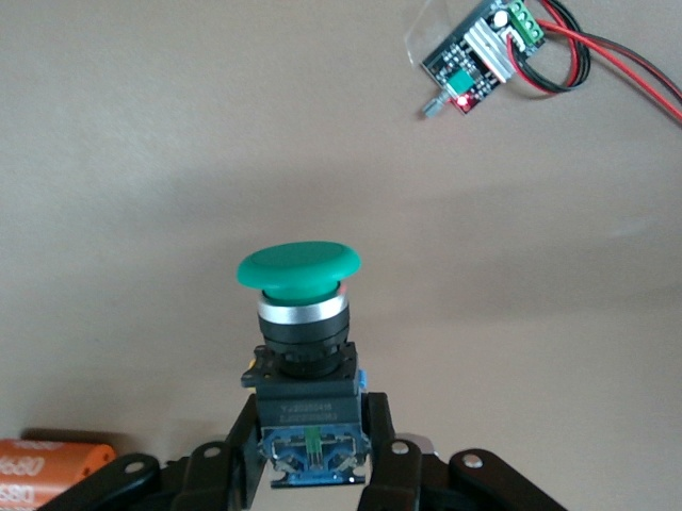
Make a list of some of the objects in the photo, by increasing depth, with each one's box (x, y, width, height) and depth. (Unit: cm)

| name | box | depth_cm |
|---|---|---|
| small circuit board | [422, 0, 123, 117] | 20.1 |
| orange cylindrical battery | [0, 440, 115, 71] | 28.6 |

